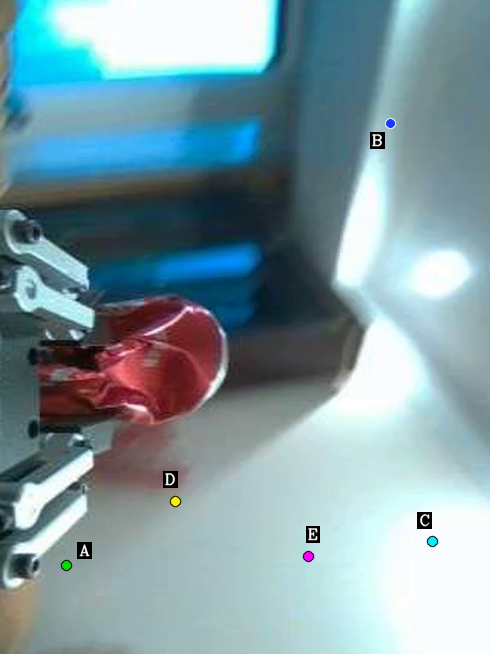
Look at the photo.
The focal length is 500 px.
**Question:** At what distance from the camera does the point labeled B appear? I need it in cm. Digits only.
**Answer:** 221

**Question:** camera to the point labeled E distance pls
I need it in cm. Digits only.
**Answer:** 171

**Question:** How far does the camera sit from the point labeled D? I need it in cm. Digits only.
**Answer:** 187

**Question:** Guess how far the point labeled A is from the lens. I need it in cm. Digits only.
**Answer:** 165

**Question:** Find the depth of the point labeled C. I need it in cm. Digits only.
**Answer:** 175

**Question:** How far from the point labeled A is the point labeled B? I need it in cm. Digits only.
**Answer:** 203

